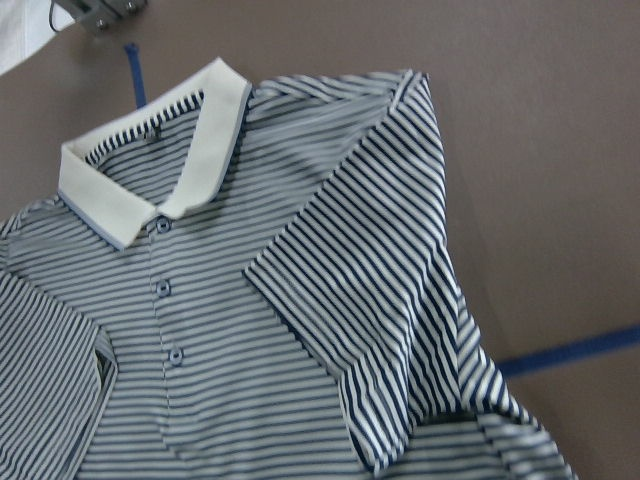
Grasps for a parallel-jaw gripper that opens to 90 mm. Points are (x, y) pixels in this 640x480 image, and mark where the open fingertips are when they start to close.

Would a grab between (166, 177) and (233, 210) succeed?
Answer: Yes

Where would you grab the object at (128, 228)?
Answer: [[175, 145], [236, 210]]

